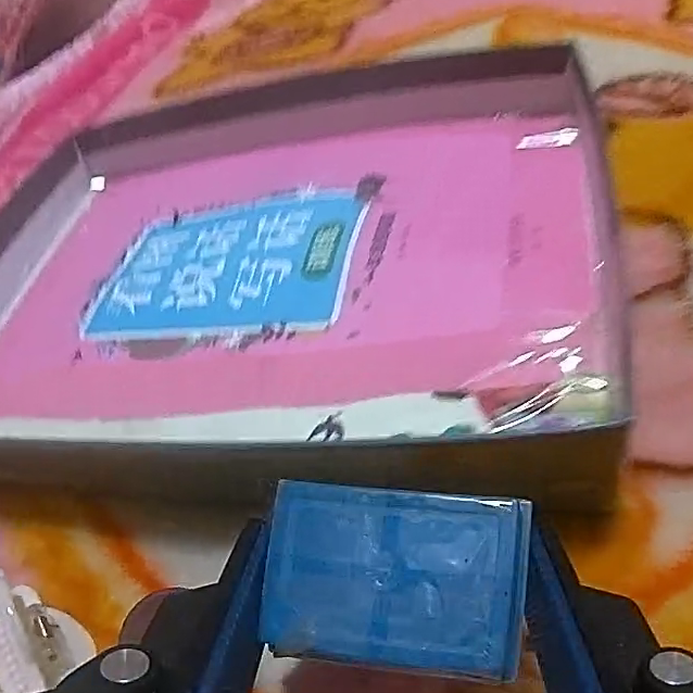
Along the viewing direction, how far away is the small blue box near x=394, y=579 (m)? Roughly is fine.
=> Around 0.10 m.
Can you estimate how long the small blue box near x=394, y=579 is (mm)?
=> Around 41 mm.
